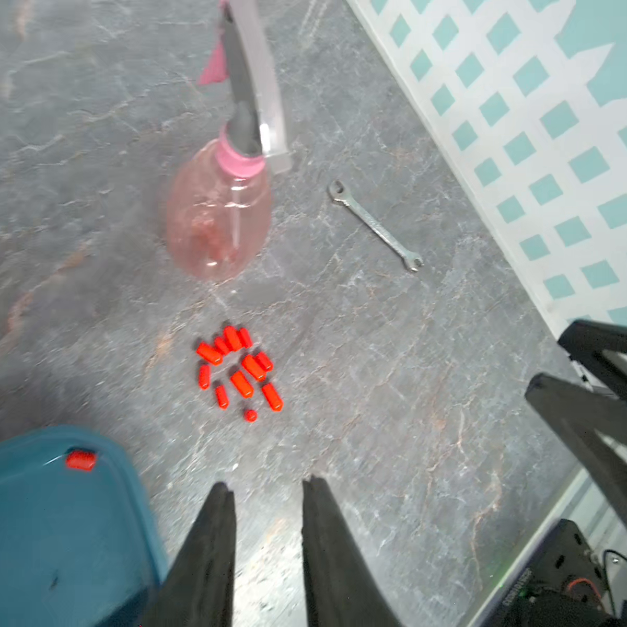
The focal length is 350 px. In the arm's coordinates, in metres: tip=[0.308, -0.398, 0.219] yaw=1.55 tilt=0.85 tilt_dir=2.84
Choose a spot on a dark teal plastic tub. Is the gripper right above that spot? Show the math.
Dark teal plastic tub: at (12, 538)
Spot straight below the gripper: (186, 458)
Error right in the image ≈ -0.110 m
Error up in the image ≈ -0.045 m
Image right, in the arm's axes = (cos(yaw), sin(yaw)) = (cos(1.55), sin(1.55)) = (0.021, 1.000)
Image up, in the arm's axes = (-sin(yaw), cos(yaw)) = (-1.000, 0.021)
Move = error right × image right + error up × image up = -0.110 × (0.021, 1.000) + (-0.045) × (-1.000, 0.021) = (0.043, -0.111) m
Target = tip + move = (0.308, -0.398) + (0.043, -0.111) = (0.351, -0.509) m
Distance to move = √(0.043² + (-0.111)²) = 0.119 m
Lined up (within 0.02 m)? 0.119 ≥ 0.02, so no
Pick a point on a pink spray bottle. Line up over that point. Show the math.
Pink spray bottle: at (218, 207)
Spot straight below the gripper: (186, 458)
Error right in the image ≈ 0.001 m
Error up in the image ≈ 0.152 m
Image right, in the arm's axes = (cos(yaw), sin(yaw)) = (cos(1.55), sin(1.55)) = (0.021, 1.000)
Image up, in the arm's axes = (-sin(yaw), cos(yaw)) = (-1.000, 0.021)
Move = error right × image right + error up × image up = 0.001 × (0.021, 1.000) + 0.152 × (-1.000, 0.021) = (-0.152, 0.004) m
Target = tip + move = (0.308, -0.398) + (-0.152, 0.004) = (0.156, -0.394) m
Distance to move = √((-0.152)² + 0.004²) = 0.152 m
Lined up before moving (within 0.02 m)? 0.152 ≥ 0.02, so no
